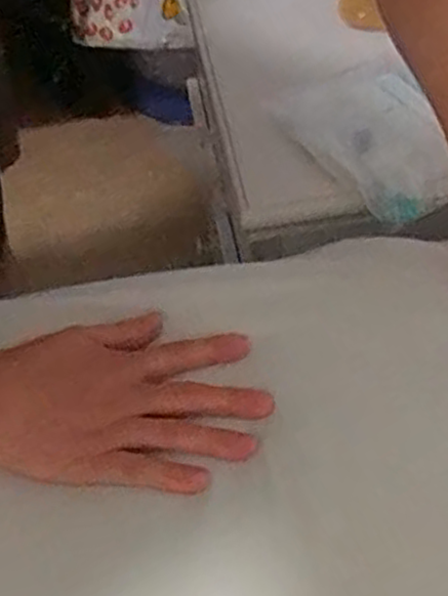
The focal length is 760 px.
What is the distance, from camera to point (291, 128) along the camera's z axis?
0.593 metres

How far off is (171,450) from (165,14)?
0.848 meters

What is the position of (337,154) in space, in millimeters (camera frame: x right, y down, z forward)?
(84, -107, 561)

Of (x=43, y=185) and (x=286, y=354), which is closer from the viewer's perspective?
(x=286, y=354)

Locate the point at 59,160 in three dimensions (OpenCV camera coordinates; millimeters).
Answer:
(-266, -224, 1237)

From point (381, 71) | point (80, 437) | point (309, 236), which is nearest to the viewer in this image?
point (80, 437)

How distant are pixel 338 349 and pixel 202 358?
8.4 cm

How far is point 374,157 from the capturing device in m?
0.548

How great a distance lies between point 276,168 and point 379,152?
0.079 m

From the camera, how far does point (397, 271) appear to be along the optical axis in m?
0.489

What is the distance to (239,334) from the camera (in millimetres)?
473

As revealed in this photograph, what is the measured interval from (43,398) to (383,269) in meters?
0.227

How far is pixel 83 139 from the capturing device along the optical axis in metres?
1.265

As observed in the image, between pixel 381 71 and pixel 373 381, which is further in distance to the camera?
pixel 381 71

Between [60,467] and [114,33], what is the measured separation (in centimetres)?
90.1

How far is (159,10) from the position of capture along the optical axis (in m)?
1.128

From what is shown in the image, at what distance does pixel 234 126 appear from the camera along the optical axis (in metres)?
0.605

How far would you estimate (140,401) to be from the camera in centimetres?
43.5

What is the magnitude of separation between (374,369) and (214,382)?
0.097m

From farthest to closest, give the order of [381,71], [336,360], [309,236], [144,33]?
[144,33], [381,71], [309,236], [336,360]

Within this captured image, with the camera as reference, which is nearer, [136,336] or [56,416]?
[56,416]

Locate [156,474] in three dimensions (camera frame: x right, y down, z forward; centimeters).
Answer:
(-3.7, 9.7, 41.8)

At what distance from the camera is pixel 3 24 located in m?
1.174
